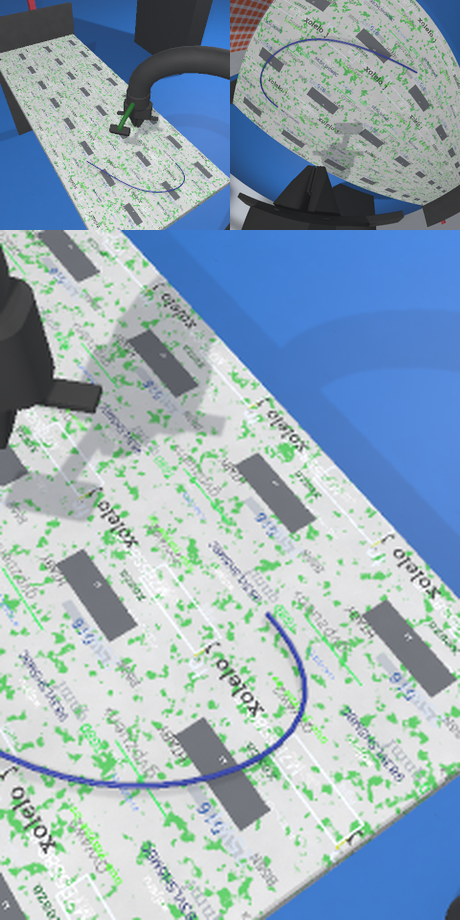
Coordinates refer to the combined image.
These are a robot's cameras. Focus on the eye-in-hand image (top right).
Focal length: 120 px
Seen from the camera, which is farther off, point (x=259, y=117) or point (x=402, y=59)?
point (x=259, y=117)
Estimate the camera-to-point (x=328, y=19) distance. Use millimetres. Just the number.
183
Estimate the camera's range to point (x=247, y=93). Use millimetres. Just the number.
270
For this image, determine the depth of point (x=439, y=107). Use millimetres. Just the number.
252
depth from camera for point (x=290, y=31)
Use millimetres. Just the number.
195
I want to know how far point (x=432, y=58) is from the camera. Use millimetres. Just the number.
199
